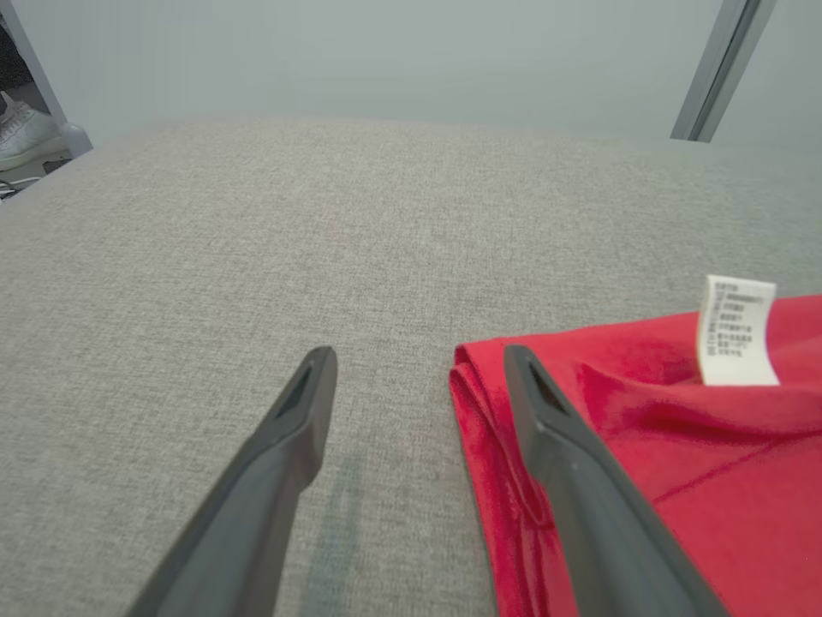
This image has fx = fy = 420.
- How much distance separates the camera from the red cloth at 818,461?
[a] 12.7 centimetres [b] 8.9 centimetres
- a
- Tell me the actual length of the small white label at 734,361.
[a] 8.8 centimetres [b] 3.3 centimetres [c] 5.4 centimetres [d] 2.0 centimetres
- b
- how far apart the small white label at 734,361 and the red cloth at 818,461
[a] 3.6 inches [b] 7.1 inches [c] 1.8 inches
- c
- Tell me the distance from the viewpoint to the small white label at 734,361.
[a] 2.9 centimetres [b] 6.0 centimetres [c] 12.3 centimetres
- c
